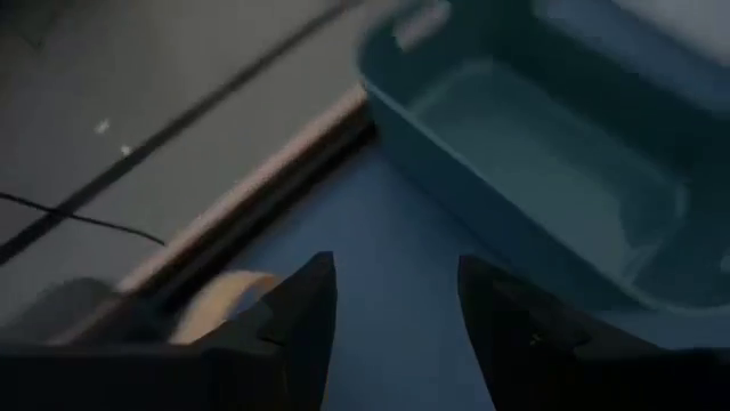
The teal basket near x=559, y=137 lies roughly 20.1 centimeters from the fingertips.
